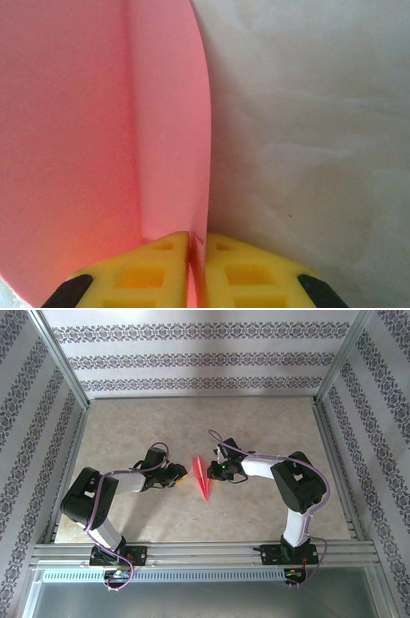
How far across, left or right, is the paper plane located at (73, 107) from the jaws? Roughly 4.1 cm left.
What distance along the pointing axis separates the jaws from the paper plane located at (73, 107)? 2.1 cm ahead.
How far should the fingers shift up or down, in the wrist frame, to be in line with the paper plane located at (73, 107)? Move 4.1 cm up.
